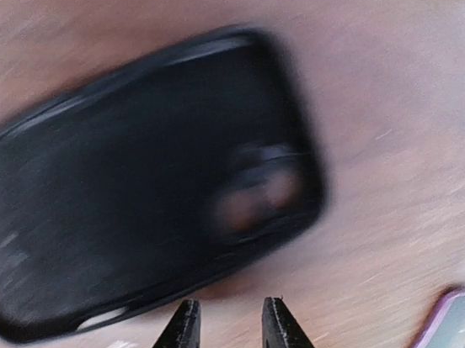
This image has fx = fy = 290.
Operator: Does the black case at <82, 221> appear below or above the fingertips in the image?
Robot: above
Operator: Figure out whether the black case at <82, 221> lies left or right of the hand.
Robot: left
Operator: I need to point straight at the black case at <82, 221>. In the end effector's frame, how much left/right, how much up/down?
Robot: 5.0 centimeters left, 3.3 centimeters up
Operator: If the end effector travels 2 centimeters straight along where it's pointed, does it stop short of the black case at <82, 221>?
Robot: nope
